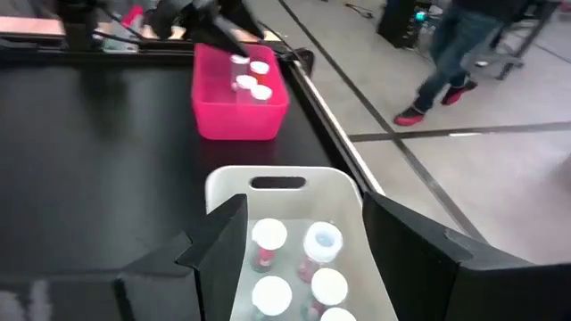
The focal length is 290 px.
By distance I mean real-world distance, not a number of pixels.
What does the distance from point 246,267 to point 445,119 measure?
91.22 inches

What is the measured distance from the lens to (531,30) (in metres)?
2.739

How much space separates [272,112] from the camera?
15.16 inches

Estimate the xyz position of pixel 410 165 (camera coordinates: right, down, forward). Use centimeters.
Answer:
(75.9, 4.2, 173.6)

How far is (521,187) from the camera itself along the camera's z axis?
5.693ft

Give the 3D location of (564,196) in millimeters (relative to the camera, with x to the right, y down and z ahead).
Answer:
(1684, 231, 1729)

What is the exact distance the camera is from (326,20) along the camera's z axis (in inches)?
134.82

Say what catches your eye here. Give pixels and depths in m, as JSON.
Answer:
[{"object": "pink bin", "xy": [237, 120], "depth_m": 0.388}, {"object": "white bin", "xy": [223, 182], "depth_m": 0.271}]

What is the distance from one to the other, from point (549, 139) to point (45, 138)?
2964 millimetres

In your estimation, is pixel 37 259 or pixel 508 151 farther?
pixel 508 151

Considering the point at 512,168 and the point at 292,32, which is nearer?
the point at 512,168

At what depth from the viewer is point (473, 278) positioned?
0.054 meters

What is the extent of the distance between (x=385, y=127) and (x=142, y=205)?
6.253ft

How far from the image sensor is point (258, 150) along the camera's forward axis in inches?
16.29

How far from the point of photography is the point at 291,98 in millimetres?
530

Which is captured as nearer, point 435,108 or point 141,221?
point 141,221

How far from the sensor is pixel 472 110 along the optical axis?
2.366 meters

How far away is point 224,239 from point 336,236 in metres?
0.198
